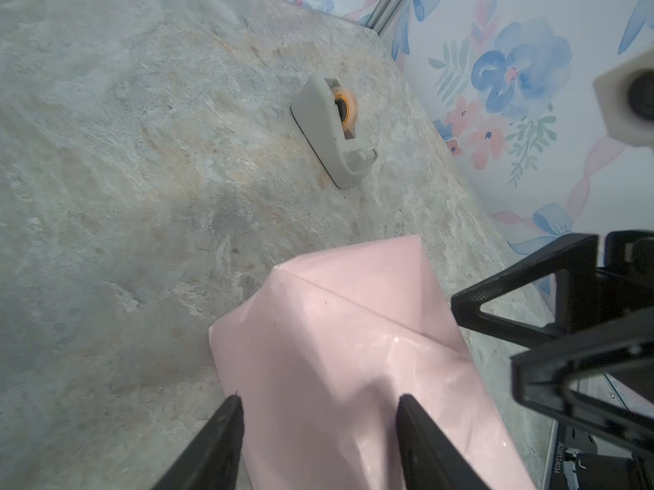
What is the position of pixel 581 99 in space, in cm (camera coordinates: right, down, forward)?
(42.7, -22.9, 47.4)

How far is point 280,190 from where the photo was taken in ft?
0.925

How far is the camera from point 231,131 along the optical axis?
0.911ft

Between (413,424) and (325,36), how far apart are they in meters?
0.548

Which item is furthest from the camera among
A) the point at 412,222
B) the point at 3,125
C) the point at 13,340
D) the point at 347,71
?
the point at 347,71

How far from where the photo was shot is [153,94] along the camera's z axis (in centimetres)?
24.4

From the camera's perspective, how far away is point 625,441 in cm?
8.8

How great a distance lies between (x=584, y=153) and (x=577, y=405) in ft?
1.890

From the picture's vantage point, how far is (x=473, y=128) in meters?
0.589

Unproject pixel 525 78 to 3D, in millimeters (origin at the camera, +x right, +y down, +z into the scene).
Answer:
(361, -285, 514)

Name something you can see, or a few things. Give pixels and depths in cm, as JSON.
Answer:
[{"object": "tape dispenser", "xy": [332, 132], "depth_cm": 31.2}]

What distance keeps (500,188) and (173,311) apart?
2.087 feet

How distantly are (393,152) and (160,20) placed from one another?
328mm

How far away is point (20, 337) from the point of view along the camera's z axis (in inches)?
5.60

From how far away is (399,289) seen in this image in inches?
4.51

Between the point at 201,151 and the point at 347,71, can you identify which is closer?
the point at 201,151

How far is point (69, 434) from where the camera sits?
0.138 m

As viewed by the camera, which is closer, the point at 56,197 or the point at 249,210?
the point at 56,197
